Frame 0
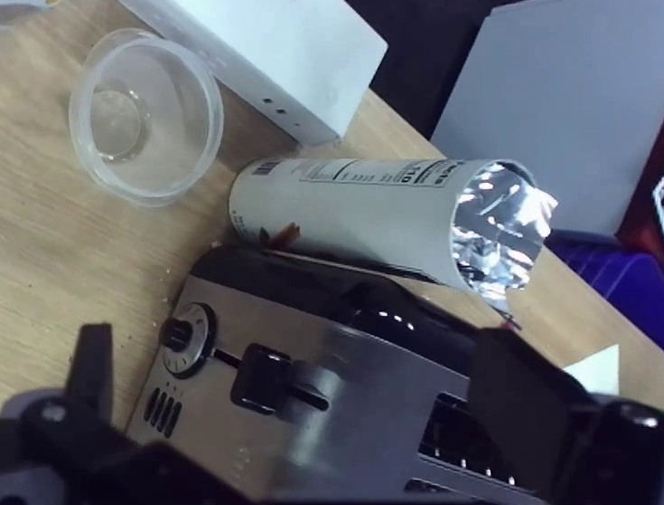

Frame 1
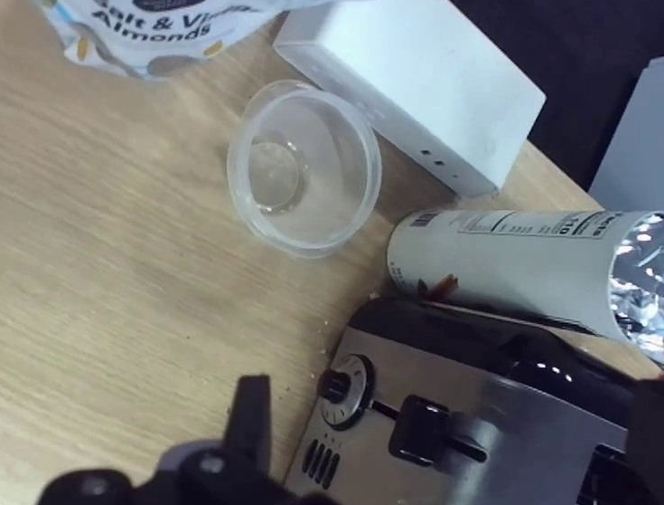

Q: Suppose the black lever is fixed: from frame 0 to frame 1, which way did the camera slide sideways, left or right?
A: left
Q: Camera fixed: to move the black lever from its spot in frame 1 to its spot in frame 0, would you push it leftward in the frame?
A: yes
